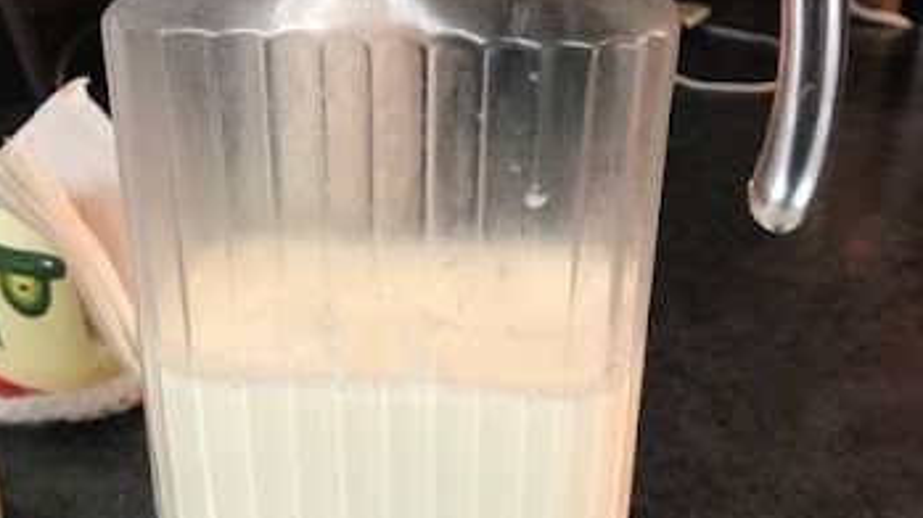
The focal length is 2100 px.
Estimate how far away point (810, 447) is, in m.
0.74
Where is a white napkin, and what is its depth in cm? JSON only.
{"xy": [64, 199], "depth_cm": 68.4}
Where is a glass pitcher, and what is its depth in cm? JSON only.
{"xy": [416, 231], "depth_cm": 51.8}
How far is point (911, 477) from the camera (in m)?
0.72
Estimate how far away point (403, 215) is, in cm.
51.7
